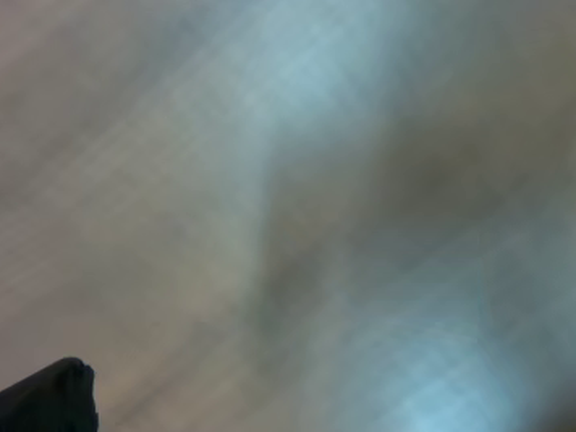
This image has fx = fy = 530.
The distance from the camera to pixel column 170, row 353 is 0.20 meters.
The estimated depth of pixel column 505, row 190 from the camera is 0.17 meters.
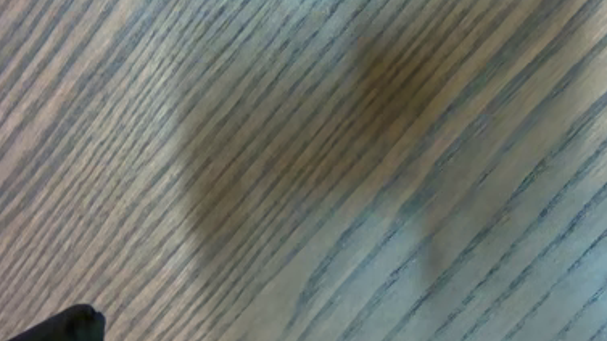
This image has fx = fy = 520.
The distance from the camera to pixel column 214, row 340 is 0.18 meters.
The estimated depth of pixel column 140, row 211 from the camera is 0.17 meters.
